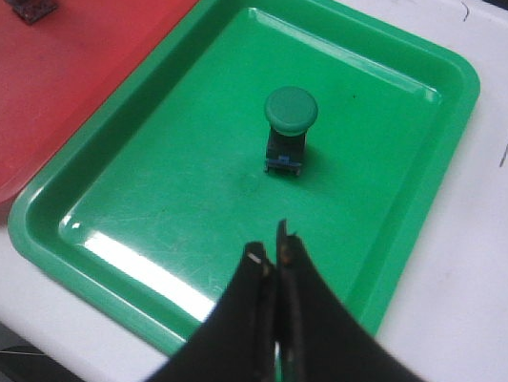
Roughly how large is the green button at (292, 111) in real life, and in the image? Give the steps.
True size ≈ 3.6 cm
Edges: (265, 111), (317, 111)
Size in the image = 317 - 265 = 52 px
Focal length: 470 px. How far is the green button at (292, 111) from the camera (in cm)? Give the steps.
Depth = focal length * true size / size in the image = 470 * 3.6 / 52 = 32.5 cm
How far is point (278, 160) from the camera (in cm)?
36.2
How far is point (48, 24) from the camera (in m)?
0.449
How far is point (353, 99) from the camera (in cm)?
42.3
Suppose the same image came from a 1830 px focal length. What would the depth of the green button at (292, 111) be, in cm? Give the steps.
Depth = focal length * true size / size in the image = 1830 * 3.6 / 52 = 126.7 cm
